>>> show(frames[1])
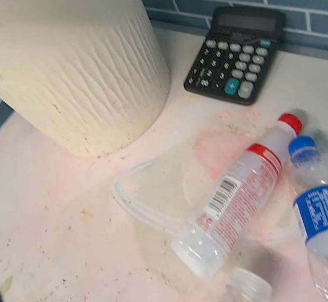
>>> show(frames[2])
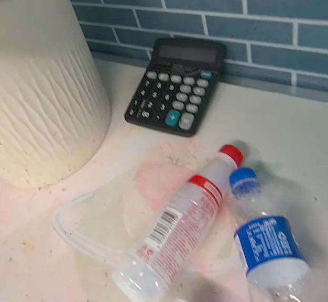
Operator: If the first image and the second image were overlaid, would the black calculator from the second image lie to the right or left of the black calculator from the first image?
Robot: left
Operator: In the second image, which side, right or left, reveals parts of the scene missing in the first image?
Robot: right
